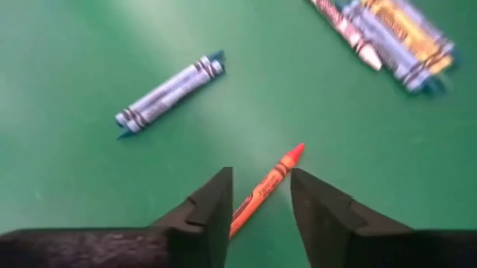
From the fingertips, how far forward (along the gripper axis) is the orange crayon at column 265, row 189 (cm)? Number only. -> 3.3
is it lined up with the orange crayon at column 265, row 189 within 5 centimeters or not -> Yes.
